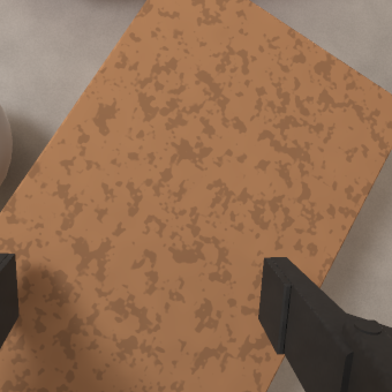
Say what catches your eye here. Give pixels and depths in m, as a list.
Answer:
- box (167, 241): 0.133 m

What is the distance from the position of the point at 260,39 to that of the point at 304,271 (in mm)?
83

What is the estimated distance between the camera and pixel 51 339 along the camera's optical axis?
0.120m

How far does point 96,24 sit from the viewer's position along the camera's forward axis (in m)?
0.179

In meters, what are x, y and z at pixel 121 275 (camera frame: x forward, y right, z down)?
(0.128, -0.024, 0.025)

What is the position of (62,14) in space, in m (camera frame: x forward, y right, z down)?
(0.176, -0.059, -0.081)

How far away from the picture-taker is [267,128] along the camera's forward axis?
0.147 m

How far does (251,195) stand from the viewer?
5.59 inches

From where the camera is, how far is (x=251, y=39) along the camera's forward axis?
0.491 feet

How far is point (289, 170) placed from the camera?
146mm

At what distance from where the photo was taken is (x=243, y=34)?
0.489 feet

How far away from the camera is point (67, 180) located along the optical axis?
0.128m
